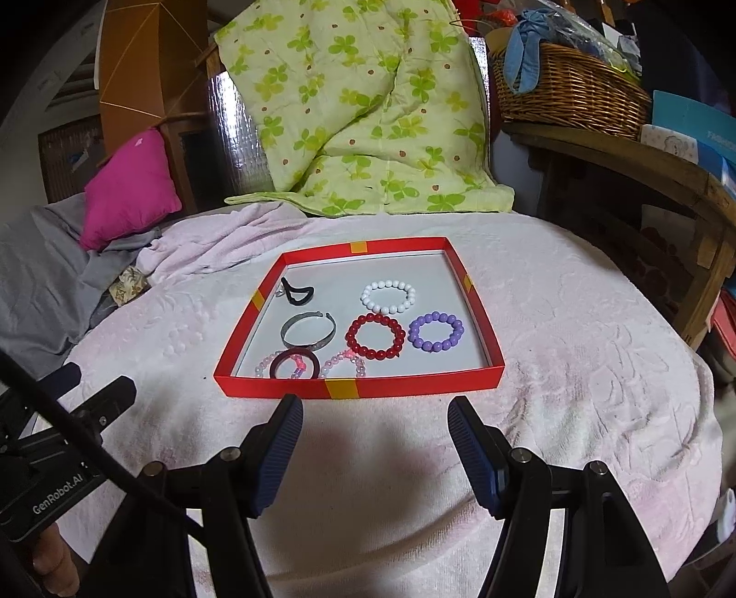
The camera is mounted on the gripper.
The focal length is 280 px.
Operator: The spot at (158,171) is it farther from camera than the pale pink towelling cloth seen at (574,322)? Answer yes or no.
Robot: yes
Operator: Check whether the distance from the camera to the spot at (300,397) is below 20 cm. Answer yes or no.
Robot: no
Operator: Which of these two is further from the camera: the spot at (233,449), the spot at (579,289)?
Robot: the spot at (579,289)
